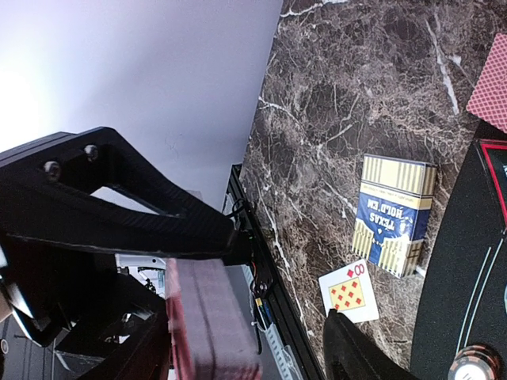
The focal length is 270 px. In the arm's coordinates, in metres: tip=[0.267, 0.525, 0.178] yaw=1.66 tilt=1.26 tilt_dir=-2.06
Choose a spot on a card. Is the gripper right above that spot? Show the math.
Card: pixel (345, 288)
Where the gripper would land: (453, 270)
Gap right in the picture ≈ -0.129 m
Gap up in the picture ≈ -0.037 m
Picture right, in the arm's axes = (cos(yaw), sin(yaw)) = (cos(1.66), sin(1.66)) = (-0.089, 0.996)
Picture up, in the arm's axes = (-sin(yaw), cos(yaw)) = (-0.996, -0.089)
Move = gap right · picture right + gap up · picture up = -0.129 · (-0.089, 0.996) + (-0.037) · (-0.996, -0.089) = (0.048, -0.125) m
Goal = tip + move = (0.267, 0.525) + (0.048, -0.125) = (0.315, 0.400) m
Distance to move = √(0.048² + (-0.125)²) = 0.134 m
Lined up (within 0.02 m)? 0.134 ≥ 0.02, so no
